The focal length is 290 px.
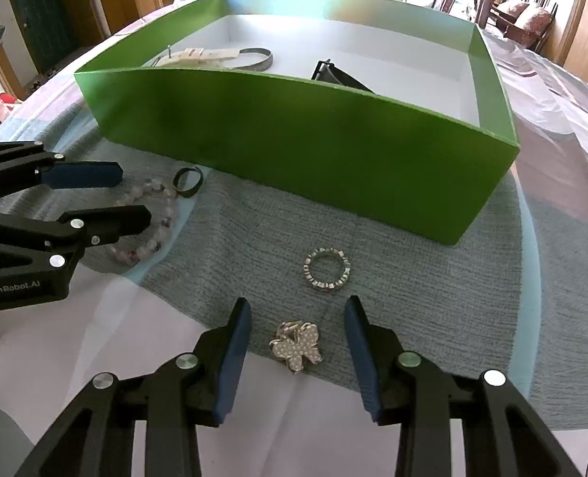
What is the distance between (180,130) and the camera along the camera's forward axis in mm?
156

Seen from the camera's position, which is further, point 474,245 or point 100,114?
point 100,114

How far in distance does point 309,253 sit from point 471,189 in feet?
0.270

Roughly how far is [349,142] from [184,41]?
0.797 ft

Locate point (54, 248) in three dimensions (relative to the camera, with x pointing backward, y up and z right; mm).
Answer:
(-97, -5, -105)

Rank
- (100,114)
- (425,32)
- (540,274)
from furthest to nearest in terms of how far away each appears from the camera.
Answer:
1. (425,32)
2. (100,114)
3. (540,274)

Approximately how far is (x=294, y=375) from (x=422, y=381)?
6.2 centimetres

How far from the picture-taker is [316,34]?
25.2 cm

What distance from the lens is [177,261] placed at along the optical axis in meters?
0.145

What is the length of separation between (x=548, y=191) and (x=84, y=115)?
434 mm

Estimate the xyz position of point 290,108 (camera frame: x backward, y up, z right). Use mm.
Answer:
(-113, 54, -2)

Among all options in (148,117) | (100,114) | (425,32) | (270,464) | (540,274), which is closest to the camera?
(270,464)

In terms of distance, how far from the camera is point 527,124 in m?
0.205

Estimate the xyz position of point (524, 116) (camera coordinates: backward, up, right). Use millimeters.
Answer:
(-212, 124, 237)

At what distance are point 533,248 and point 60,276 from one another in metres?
0.238

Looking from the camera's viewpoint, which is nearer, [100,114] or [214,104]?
[214,104]

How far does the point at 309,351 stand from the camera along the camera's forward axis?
117mm

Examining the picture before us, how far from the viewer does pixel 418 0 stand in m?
0.597

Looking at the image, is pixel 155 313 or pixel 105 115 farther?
pixel 105 115

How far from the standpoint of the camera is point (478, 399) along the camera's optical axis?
6.1 cm

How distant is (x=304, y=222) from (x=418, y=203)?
0.059m

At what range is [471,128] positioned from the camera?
8.5 cm

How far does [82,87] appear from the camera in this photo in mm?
155
